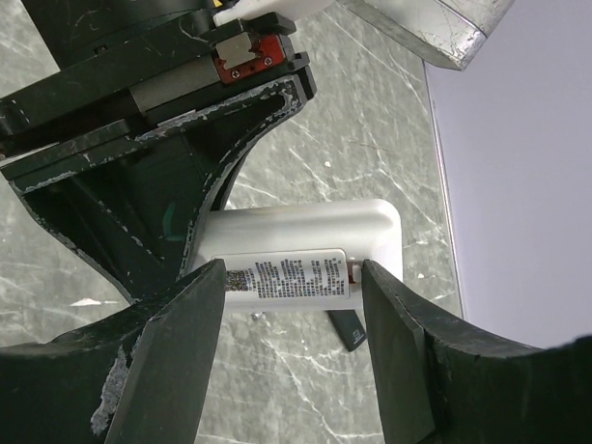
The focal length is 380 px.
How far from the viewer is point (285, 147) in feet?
1.759

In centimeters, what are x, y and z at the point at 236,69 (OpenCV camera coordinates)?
(-1.7, -4.3, 10.7)

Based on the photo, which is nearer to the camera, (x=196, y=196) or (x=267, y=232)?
(x=196, y=196)

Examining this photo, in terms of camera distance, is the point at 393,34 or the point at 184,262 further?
the point at 184,262

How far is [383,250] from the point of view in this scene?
0.146 meters

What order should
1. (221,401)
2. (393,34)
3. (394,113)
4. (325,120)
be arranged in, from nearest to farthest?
(393,34)
(221,401)
(325,120)
(394,113)

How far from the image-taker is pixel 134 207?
0.140 meters

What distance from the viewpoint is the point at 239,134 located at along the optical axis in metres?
0.113

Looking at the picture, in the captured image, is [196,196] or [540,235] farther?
[540,235]

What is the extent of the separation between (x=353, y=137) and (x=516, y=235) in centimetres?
32.7

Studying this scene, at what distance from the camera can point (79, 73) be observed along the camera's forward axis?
0.106 m

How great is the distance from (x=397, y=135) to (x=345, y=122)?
0.409ft

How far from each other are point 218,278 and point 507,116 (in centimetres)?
68.7

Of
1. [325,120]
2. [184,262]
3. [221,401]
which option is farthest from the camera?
[325,120]

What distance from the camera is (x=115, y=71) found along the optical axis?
0.343 feet

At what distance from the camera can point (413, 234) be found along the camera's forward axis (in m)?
0.653

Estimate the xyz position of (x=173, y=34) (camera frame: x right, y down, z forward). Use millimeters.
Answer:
(-32, -48, 98)

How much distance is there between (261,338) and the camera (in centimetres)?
45.8

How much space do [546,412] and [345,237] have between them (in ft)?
0.360

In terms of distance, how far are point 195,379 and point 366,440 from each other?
491 millimetres

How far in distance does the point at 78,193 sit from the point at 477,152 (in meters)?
0.717

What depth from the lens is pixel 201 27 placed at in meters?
0.097

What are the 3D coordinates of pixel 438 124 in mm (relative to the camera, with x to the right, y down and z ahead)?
(291, -198, 765)
